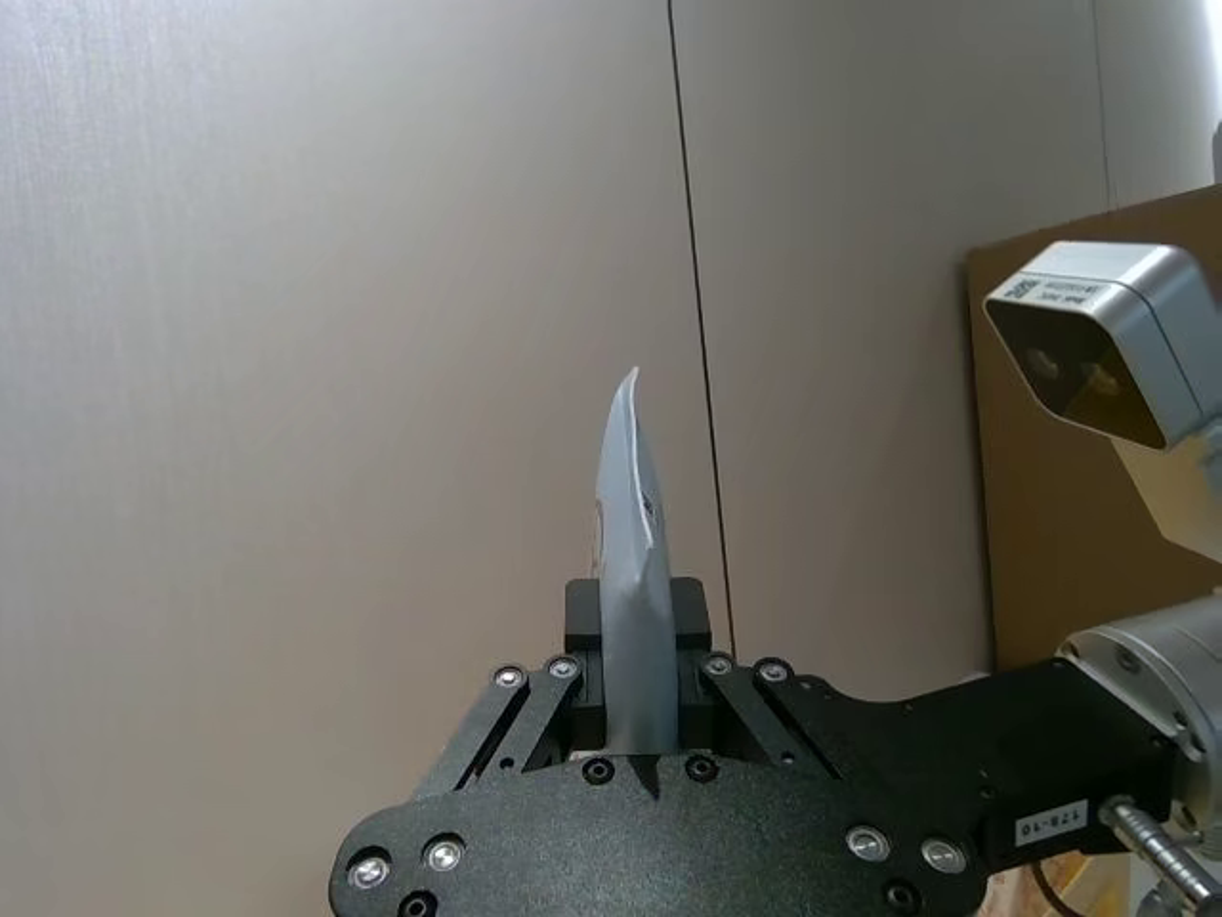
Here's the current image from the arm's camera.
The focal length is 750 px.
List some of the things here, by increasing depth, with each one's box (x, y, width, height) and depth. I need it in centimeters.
1. silver depth camera: [985, 243, 237, 208], 15.5 cm
2. brown cardboard box: [968, 187, 254, 482], 81.7 cm

